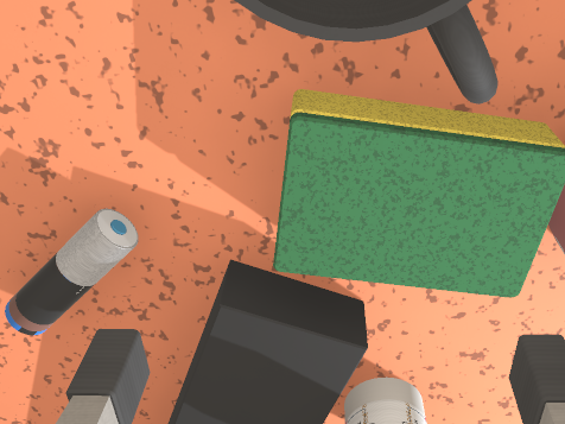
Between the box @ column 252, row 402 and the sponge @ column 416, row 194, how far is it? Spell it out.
Thirteen centimetres
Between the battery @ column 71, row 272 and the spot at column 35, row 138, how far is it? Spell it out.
Six centimetres
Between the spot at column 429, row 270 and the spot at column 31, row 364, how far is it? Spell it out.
Twenty-one centimetres
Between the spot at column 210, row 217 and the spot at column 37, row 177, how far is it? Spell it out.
Seven centimetres
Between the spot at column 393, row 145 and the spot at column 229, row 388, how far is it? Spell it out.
Fourteen centimetres
